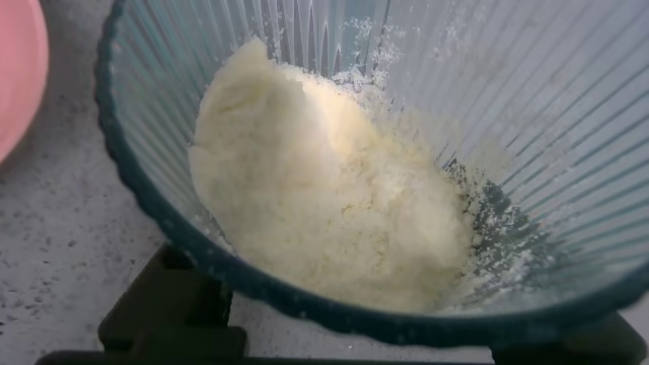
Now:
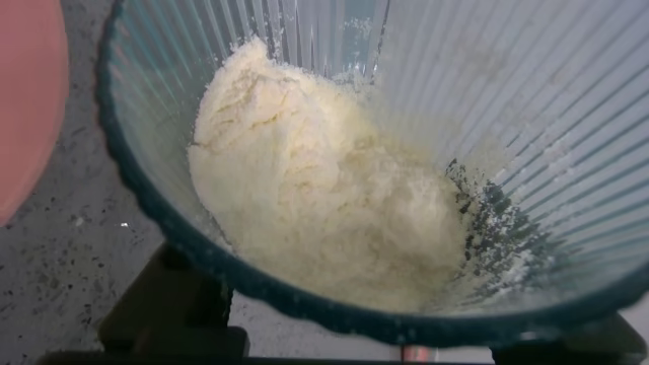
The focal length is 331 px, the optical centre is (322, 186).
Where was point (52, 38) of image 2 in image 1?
[24, 14]
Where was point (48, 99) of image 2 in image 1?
[28, 63]
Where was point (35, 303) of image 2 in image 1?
[102, 273]
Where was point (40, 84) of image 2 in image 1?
[23, 53]
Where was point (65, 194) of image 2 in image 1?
[115, 181]
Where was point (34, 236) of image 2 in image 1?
[94, 217]
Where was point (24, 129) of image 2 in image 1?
[16, 89]
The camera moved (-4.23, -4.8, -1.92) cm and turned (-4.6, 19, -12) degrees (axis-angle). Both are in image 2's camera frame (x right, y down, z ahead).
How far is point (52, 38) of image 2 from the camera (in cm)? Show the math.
Same point in image 1: (24, 14)
Lens distortion: small
Corrected for the turn = (24, 14) rotated by (4.6, -19, 12) degrees = (-228, -235)
Parallax in x = -228 - 52 = -280 px
Pixels from centre = -228 - 322 = -550 px
Depth = (focal length * move right - pixels from centre * move ahead) / parallax = (331 * (-4.23) - (-550) * (-1.92)) / (-280) = (-1400.13 - 1056) / (-280) = -2456.13 / (-280) = 8.8 cm
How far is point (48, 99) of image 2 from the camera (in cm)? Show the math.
Same point in image 1: (28, 63)
Lens distortion: small
Corrected for the turn = (28, 63) rotated by (4.6, -19, 12) degrees = (-230, -151)
Parallax in x = -230 - 48 = -278 px
Pixels from centre = -230 - 322 = -552 px
Depth = (focal length * move right - pixels from centre * move ahead) / parallax = (331 * (-4.23) - (-552) * (-1.92)) / (-278) = (-1400.13 - 1059.84) / (-278) = -2459.97 / (-278) = 8.8 cm
